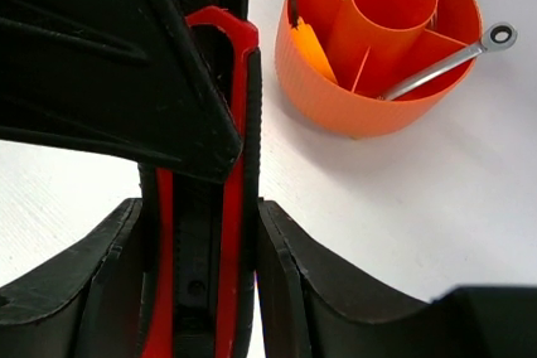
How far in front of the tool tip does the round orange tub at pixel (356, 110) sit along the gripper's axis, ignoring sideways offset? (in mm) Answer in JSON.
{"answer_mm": 179}
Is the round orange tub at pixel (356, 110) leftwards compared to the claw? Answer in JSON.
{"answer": false}
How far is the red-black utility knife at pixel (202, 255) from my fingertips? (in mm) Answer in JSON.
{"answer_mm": 15}
